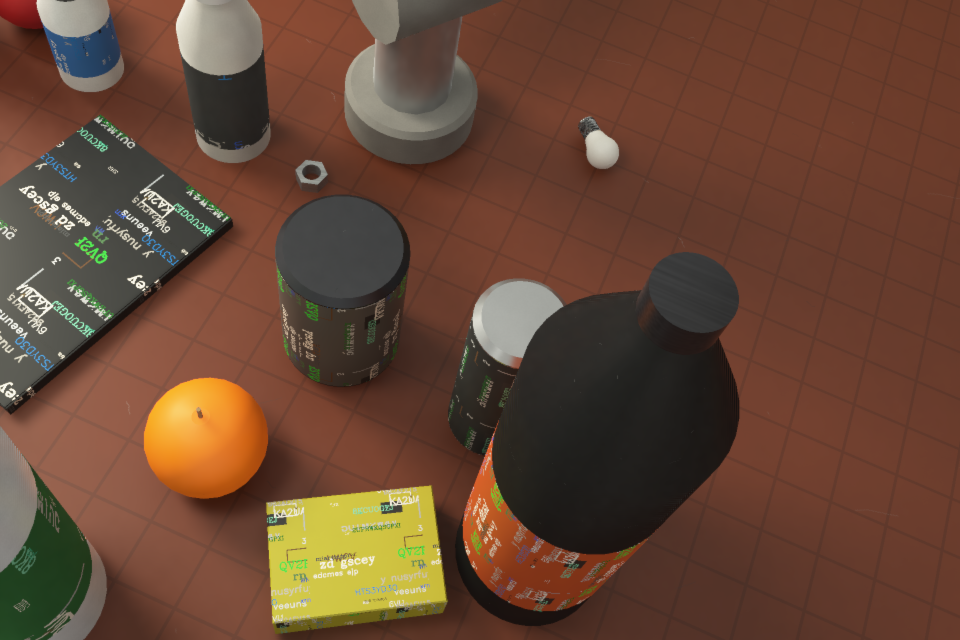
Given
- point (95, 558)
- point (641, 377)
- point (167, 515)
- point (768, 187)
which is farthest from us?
point (768, 187)

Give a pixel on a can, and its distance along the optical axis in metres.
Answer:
(495, 356), 0.506 metres

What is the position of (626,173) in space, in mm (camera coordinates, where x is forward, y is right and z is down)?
(738, 108, -108)

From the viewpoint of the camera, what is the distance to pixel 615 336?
347 millimetres

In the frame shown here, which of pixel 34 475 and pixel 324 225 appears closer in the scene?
pixel 34 475

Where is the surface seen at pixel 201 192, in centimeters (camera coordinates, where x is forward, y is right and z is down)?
(68.3, -19.0, -8.7)

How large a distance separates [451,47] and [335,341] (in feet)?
0.712

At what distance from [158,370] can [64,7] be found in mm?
245

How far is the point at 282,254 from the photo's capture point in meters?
0.542

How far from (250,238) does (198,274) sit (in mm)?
43

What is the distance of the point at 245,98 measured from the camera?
645 mm

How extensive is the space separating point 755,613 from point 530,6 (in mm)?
491

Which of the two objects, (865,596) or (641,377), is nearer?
(641,377)

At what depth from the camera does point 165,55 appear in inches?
28.91

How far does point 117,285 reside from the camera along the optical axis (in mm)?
631

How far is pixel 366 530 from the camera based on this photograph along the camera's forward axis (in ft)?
1.830

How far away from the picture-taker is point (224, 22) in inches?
23.37

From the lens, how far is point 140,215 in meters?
0.657
